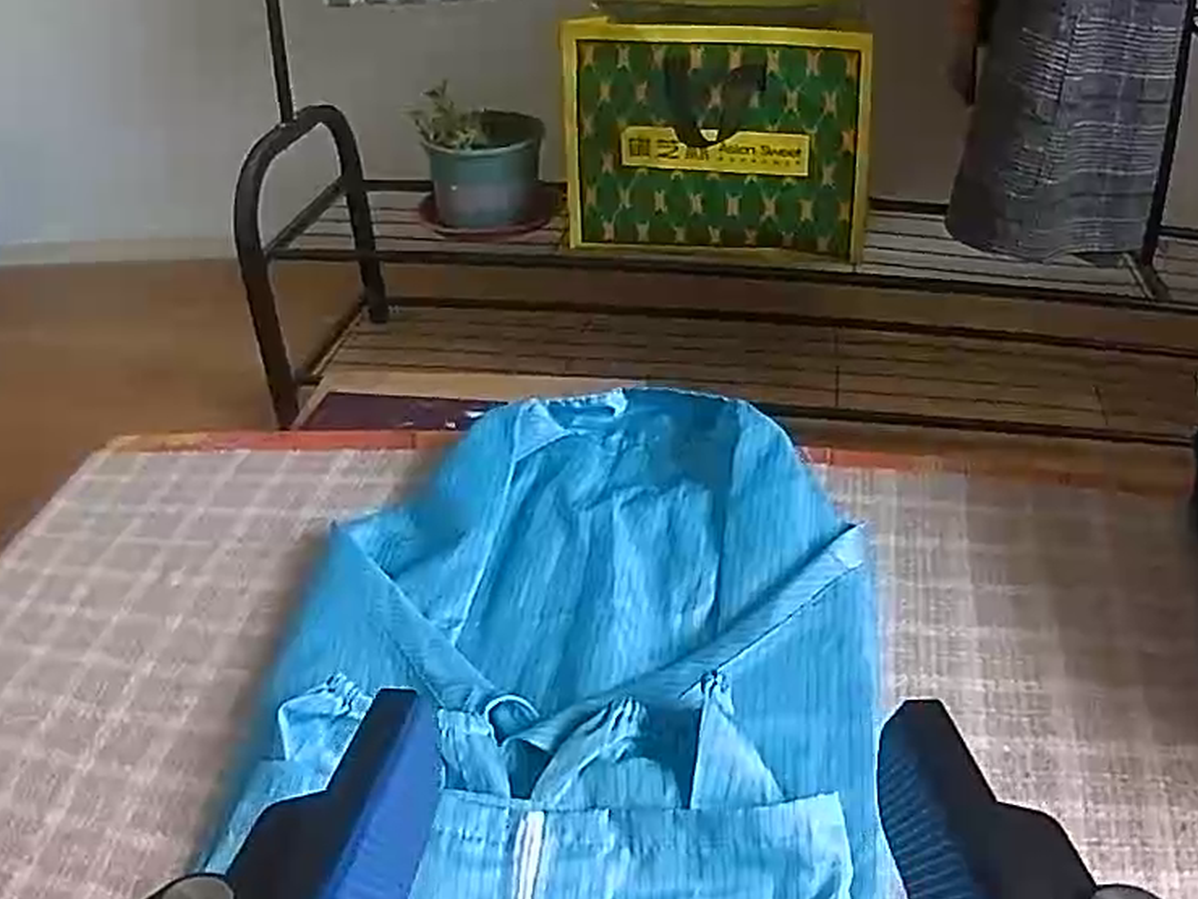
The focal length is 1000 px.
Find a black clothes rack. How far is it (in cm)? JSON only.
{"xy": [1192, 271], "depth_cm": 112.4}
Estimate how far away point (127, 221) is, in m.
1.733
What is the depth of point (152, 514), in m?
0.680
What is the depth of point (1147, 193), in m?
0.937
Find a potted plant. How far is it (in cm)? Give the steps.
Position in the image: (481, 154)
Opposite edges: (427, 157), (537, 154)
Size in pixels = √((537 − 427)² + (157 − 154)²) = 110 px
True size ≈ 13.3 cm
Depth = focal length × true size / size in pixels = 1000 × 13.3 / 110 = 120.9 cm
